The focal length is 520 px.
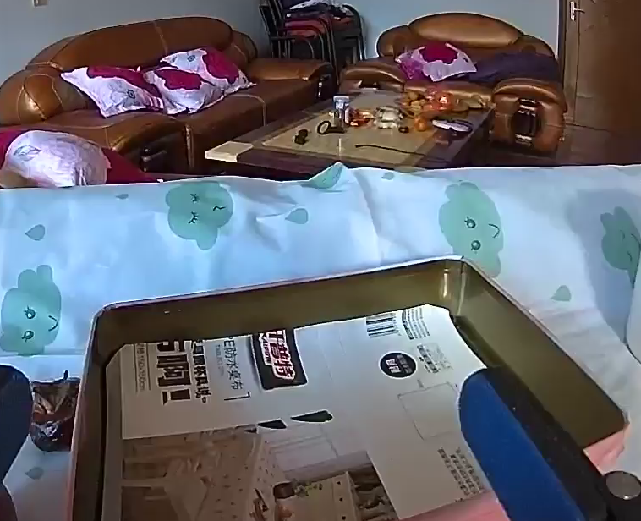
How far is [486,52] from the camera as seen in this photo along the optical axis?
11.477 feet

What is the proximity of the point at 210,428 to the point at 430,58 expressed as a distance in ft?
11.661

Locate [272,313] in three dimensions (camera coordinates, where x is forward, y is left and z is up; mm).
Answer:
(271, 25, -28)

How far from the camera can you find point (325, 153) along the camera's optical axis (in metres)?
1.674

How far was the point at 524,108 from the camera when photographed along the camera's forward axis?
3.005m

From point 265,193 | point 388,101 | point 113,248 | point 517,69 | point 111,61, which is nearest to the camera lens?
point 113,248

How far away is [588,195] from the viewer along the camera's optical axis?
1.145ft

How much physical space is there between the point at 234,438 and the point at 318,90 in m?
3.457

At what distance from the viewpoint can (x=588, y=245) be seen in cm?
32.6

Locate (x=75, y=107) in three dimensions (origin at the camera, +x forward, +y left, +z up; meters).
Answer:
(2.181, 1.146, 0.718)

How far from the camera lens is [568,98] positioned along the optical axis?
3853 mm

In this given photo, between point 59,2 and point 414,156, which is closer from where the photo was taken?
point 414,156

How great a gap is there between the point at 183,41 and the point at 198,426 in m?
3.284

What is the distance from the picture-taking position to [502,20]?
11.669 ft

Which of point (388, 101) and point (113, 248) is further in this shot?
point (388, 101)

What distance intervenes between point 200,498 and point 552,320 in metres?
0.231

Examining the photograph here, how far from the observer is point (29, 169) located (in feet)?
3.876

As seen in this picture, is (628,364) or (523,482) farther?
(628,364)

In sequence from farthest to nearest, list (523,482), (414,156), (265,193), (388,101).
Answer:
1. (388,101)
2. (414,156)
3. (265,193)
4. (523,482)

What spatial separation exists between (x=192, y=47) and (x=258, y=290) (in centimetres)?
324.6

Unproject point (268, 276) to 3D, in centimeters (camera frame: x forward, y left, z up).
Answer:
(30.5, 3.0, -1.0)

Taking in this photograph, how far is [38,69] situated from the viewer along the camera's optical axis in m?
2.232

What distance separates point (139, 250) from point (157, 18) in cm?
341.2
